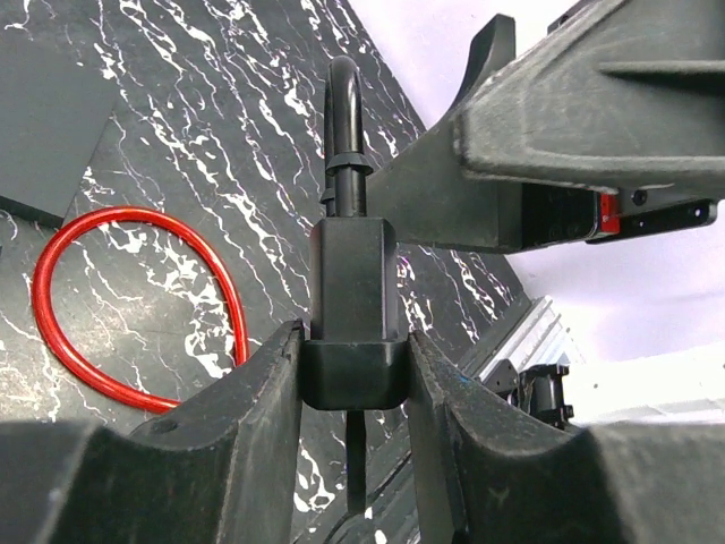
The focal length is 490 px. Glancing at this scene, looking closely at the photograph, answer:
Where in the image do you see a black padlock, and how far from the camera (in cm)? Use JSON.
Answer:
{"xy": [350, 306], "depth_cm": 12.0}

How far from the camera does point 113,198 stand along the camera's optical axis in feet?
1.519

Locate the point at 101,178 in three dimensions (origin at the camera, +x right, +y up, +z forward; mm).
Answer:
(-248, 89, 462)

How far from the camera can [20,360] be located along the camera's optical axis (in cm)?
37.5

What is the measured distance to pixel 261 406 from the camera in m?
0.085

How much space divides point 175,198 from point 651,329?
2.357 ft

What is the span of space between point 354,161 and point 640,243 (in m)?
0.719

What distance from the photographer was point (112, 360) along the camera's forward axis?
0.414m

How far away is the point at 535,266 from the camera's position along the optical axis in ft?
2.757

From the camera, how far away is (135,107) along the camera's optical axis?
509 mm

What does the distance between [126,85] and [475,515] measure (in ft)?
1.864

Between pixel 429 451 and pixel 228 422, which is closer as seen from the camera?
pixel 228 422

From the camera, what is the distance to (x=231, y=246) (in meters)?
0.521

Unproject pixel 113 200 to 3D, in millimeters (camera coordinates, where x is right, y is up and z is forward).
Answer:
(-236, 68, 462)

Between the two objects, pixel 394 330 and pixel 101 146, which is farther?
pixel 101 146

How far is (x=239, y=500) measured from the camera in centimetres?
6.8

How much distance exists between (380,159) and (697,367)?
467 mm

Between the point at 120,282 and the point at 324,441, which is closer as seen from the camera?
the point at 120,282
